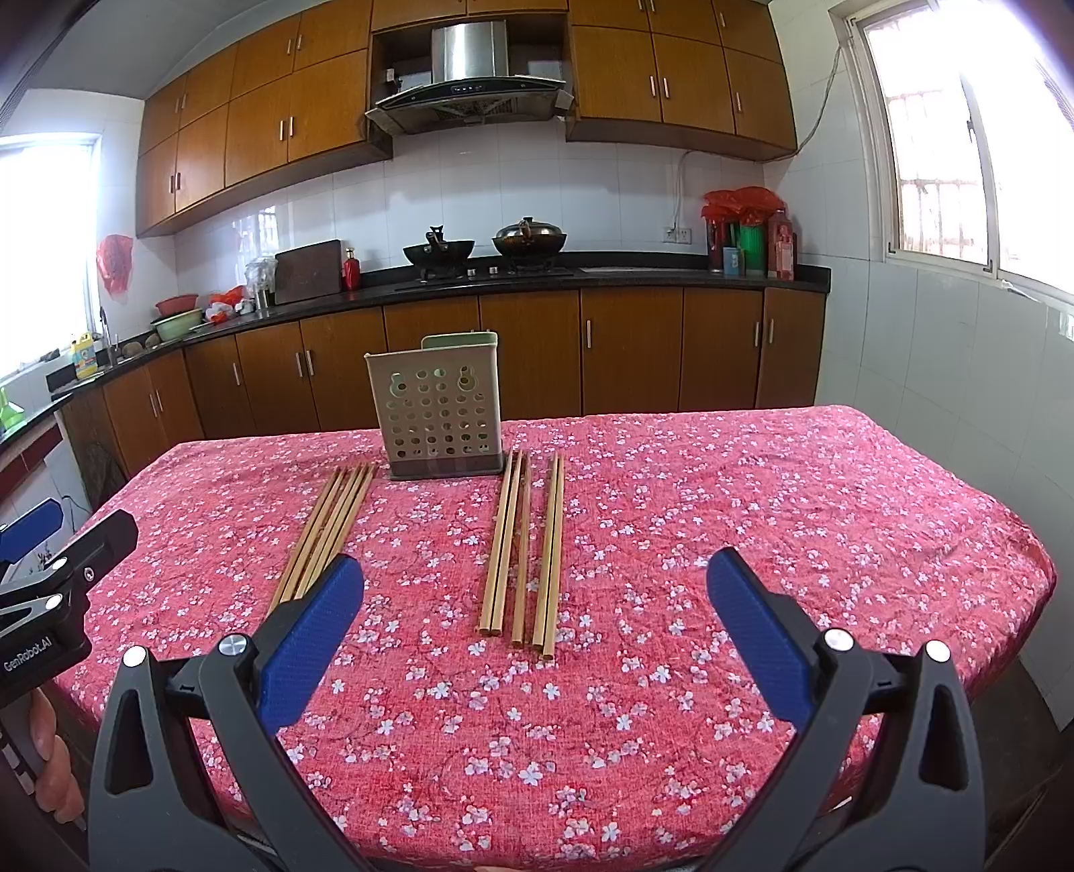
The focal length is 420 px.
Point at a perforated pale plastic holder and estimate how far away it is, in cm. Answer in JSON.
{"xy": [437, 392], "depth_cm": 39.4}
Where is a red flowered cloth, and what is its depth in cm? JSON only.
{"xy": [442, 746], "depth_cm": 16.9}
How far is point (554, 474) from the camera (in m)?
0.42
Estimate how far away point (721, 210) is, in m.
1.67
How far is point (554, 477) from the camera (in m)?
0.41
